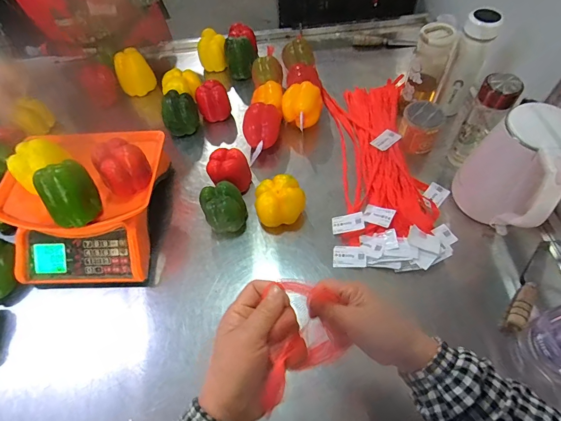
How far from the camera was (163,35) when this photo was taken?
1.17 meters

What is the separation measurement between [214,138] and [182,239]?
0.944 ft

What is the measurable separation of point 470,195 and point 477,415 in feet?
1.52

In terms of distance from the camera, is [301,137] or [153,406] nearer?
[153,406]

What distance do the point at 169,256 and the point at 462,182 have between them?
0.62 metres

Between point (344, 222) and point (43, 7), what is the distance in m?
0.91

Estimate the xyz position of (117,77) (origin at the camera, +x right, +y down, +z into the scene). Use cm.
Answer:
(-44.7, -36.5, 94.5)

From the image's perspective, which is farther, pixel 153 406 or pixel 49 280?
pixel 49 280

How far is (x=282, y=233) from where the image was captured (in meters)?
0.71

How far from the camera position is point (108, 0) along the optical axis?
2.490 feet

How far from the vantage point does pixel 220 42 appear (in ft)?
3.21

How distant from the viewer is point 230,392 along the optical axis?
11.51 inches

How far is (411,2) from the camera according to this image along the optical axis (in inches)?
47.60

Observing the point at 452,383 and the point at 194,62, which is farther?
the point at 194,62

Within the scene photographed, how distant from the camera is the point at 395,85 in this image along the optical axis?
906mm

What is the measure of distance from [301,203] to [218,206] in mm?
159

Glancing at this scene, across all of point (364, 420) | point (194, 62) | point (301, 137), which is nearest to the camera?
point (364, 420)

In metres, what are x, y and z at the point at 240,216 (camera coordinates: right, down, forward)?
(-0.080, 0.012, 0.689)

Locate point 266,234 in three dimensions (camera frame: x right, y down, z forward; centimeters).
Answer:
(-2.9, 4.9, 70.5)

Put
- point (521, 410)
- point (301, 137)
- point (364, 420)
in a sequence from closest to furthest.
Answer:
point (521, 410) → point (364, 420) → point (301, 137)

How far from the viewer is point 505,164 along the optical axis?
59.9cm

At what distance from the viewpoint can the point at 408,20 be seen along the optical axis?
1140 mm

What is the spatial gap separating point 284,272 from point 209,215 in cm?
18.0
